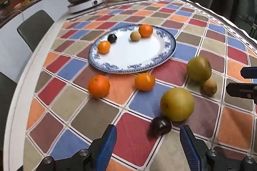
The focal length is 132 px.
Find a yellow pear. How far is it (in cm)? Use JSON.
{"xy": [177, 104], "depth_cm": 16.5}
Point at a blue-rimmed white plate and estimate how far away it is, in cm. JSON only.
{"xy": [132, 57], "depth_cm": 28.5}
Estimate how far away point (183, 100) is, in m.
0.167
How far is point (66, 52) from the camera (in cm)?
33.4
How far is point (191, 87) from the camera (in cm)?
23.1
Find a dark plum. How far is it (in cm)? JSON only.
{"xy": [161, 126], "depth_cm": 16.8}
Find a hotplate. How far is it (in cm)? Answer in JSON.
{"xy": [86, 4], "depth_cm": 58.5}
